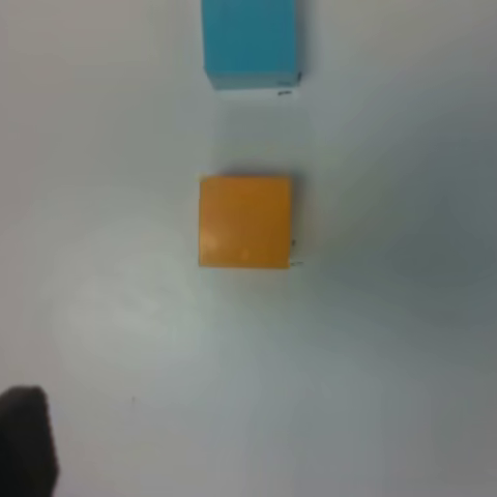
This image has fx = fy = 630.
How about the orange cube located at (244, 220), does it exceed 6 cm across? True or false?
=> False
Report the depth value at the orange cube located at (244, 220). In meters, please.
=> The orange cube located at (244, 220) sits about 0.283 m away.
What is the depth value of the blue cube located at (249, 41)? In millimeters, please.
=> It's about 280 mm away.
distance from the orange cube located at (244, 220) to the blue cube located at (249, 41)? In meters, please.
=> Around 0.079 m, point to point.
